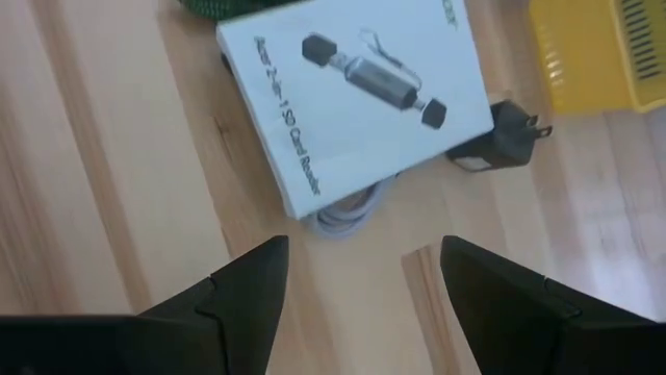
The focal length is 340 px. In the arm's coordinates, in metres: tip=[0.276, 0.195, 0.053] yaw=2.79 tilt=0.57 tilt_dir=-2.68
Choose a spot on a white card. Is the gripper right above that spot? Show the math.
White card: at (353, 94)
Going straight down, the gripper lands at: (298, 230)
Gap right in the image: about 0.013 m
Gap up in the image: about 0.062 m
Image right, in the arm's axes = (cos(yaw), sin(yaw)) = (cos(2.79), sin(2.79)) = (-0.939, 0.344)
Image up, in the arm's axes = (-sin(yaw), cos(yaw)) = (-0.344, -0.939)
Move = gap right * image right + gap up * image up = 0.013 * (-0.939, 0.344) + 0.062 * (-0.344, -0.939) = (-0.034, -0.054) m
Target = tip + move = (0.276, 0.195) + (-0.034, -0.054) = (0.242, 0.141) m
Length of the move = sqrt((-0.034)^2 + (-0.054)^2) = 0.064 m
Lined up (within 0.02 m)? 0.064 >= 0.02, so no
